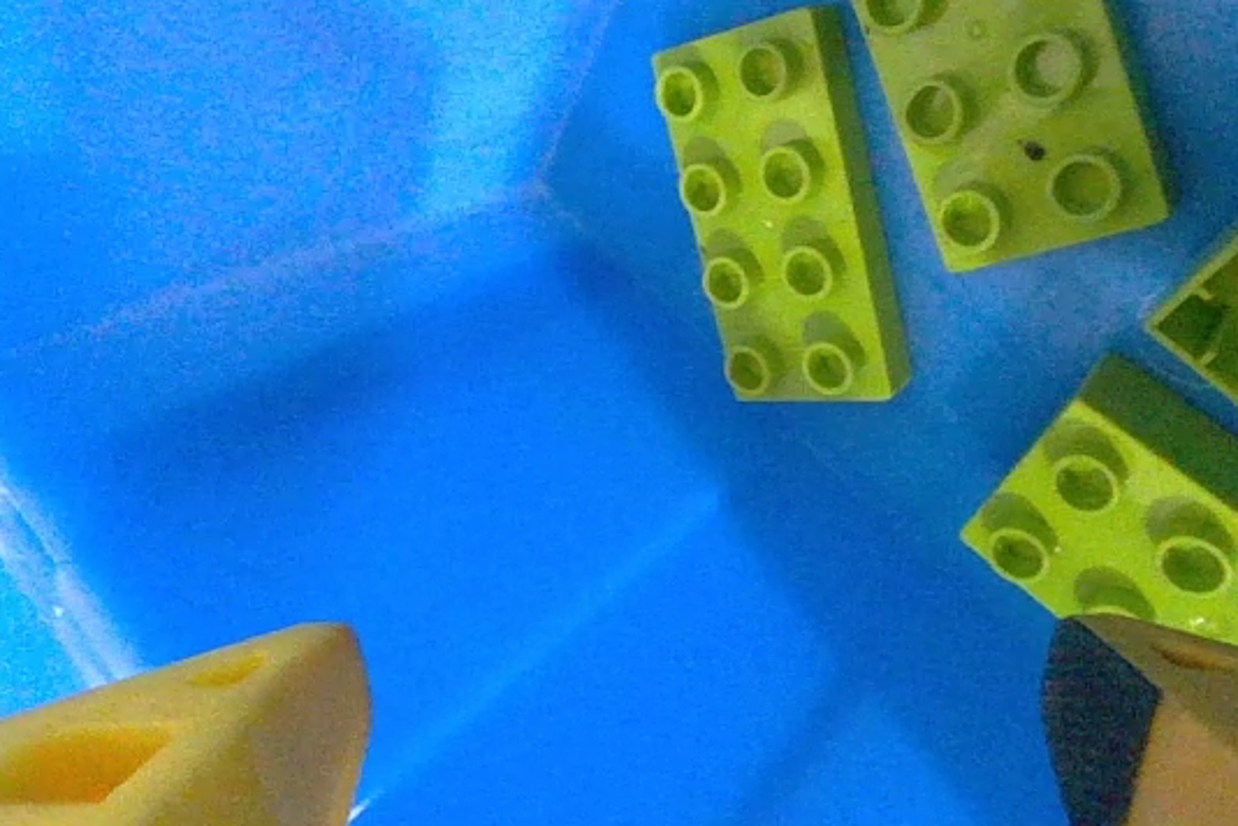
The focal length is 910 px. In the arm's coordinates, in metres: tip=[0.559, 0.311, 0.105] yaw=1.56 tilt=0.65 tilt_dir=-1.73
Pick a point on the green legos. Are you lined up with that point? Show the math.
Green legos: at (782, 207)
Where the gripper would land if lowered vertically: (984, 399)
Offset right in the image ≈ -0.034 m
Offset up in the image ≈ 0.030 m
Image right, in the arm's axes = (cos(yaw), sin(yaw)) = (cos(1.56), sin(1.56)) = (0.011, 1.000)
Image up, in the arm's axes = (-sin(yaw), cos(yaw)) = (-1.000, 0.011)
Move = offset right × image right + offset up × image up = -0.034 × (0.011, 1.000) + 0.030 × (-1.000, 0.011) = (-0.030, -0.034) m
New position = tip + move = (0.559, 0.311) + (-0.030, -0.034) = (0.529, 0.277) m
Distance to move = √((-0.030)² + (-0.034)²) = 0.045 m
Lined up (within 0.02 m)? 0.045 ≥ 0.02, so no
